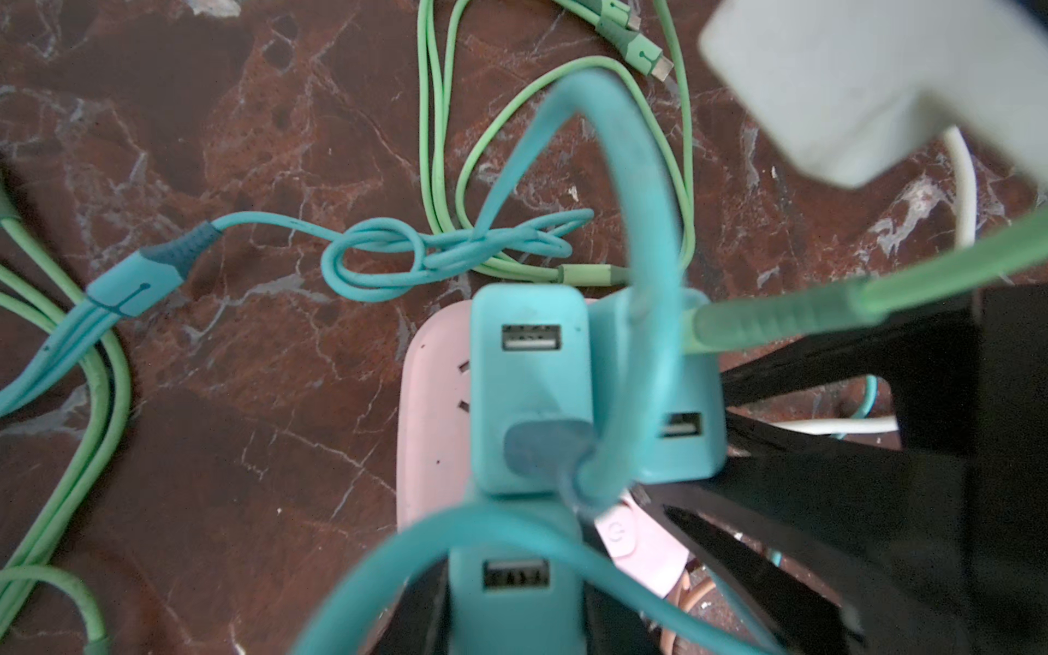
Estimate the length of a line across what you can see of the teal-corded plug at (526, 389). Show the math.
Physical span: about 2.5 cm
Endpoints: (471, 389), (591, 389)
Apparent span = 591 - 471 = 120 px
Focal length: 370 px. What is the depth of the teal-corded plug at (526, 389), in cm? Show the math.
Distance = focal length * physical span / apparent span = 370 * 2.5 / 120 = 7.7 cm
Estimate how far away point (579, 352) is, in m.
0.077
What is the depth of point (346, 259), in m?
0.147
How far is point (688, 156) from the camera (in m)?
0.173
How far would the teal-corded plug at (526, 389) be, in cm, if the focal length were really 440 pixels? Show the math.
Distance = focal length * physical span / apparent span = 440 * 2.5 / 120 = 9.2 cm
